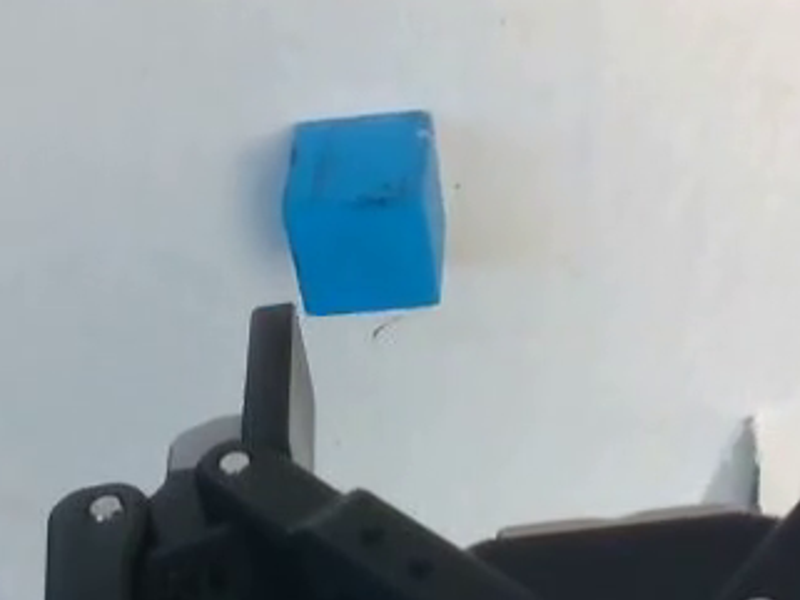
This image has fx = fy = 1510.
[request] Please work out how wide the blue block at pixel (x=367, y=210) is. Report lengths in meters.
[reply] Approximately 0.054 meters.
